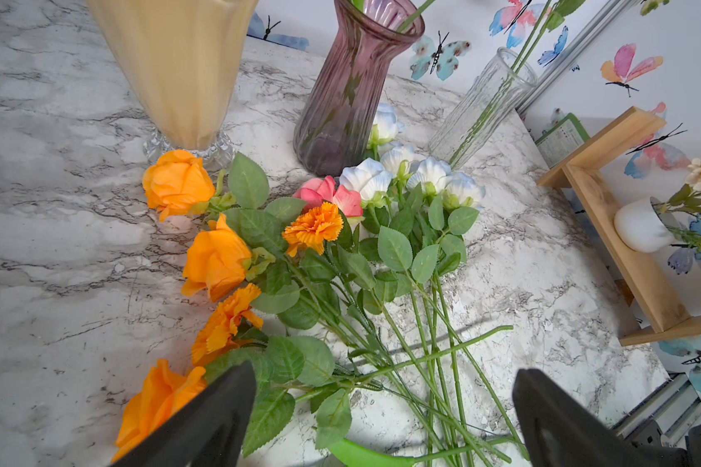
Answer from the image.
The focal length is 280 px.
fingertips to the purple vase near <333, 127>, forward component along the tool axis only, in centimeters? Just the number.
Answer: 29.8
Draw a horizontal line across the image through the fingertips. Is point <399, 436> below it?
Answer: yes
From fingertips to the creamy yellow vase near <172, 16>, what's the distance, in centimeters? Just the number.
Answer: 23.9
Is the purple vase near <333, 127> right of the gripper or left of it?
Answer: left
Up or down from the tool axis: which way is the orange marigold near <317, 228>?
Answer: down
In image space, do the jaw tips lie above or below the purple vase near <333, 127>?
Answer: below
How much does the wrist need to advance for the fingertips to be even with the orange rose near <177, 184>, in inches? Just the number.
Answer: 8.0
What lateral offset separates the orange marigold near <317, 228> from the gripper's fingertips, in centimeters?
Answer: 6.6 left
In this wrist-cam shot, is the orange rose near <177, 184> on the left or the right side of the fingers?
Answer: left
